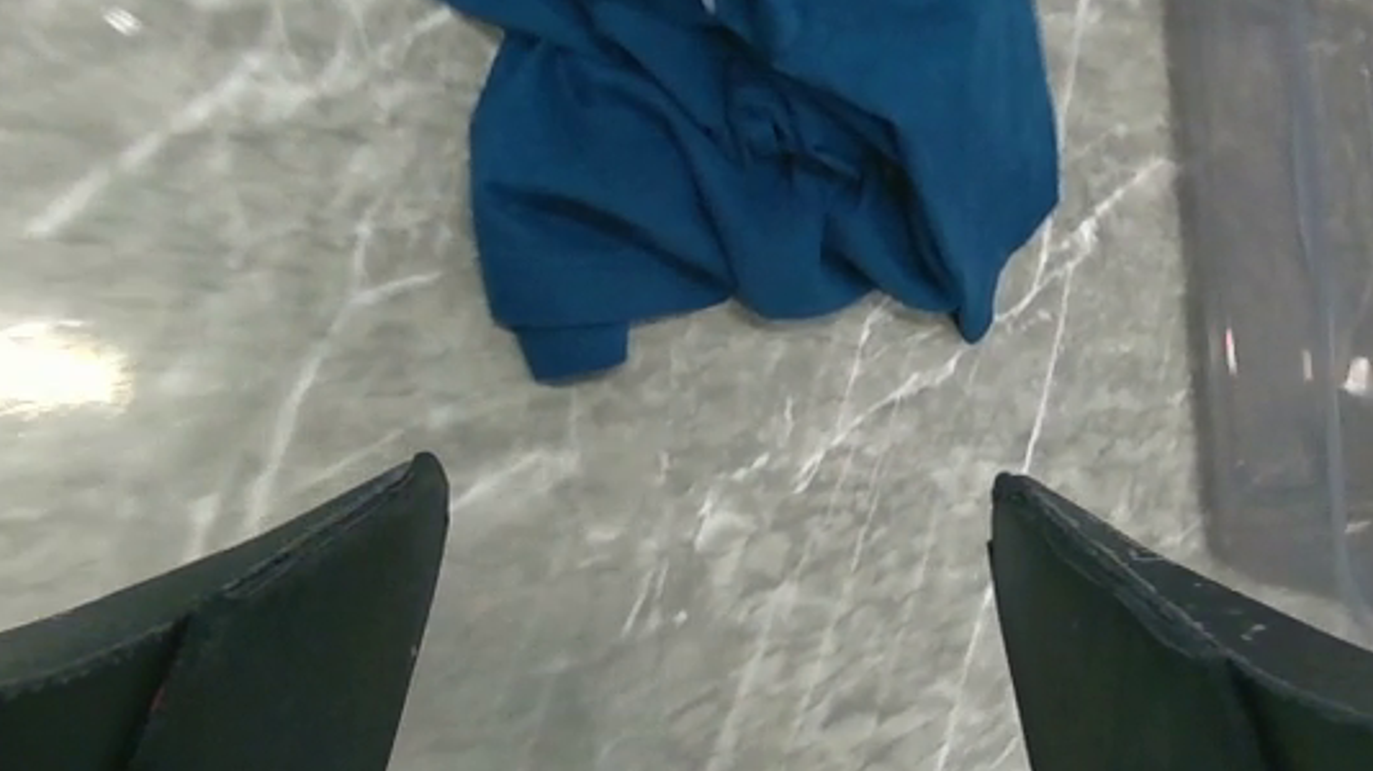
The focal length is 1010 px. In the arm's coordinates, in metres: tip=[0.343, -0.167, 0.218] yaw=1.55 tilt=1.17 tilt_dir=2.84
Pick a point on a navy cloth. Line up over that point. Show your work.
Navy cloth: pixel (767, 93)
Going straight down, the gripper lands at: (395, 531)
Error right in the image: about 0.091 m
Error up in the image: about 0.143 m
Image right, in the arm's axes = (cos(yaw), sin(yaw)) = (cos(1.55), sin(1.55)) = (0.021, 1.000)
Image up, in the arm's axes = (-sin(yaw), cos(yaw)) = (-1.000, 0.021)
Move = error right * image right + error up * image up = 0.091 * (0.021, 1.000) + 0.143 * (-1.000, 0.021) = (-0.141, 0.094) m
Target = tip + move = (0.343, -0.167) + (-0.141, 0.094) = (0.202, -0.073) m
Distance to move = sqrt((-0.141)^2 + 0.094^2) = 0.169 m
Lined up before moving (within 0.02 m)? 0.169 >= 0.02, so no
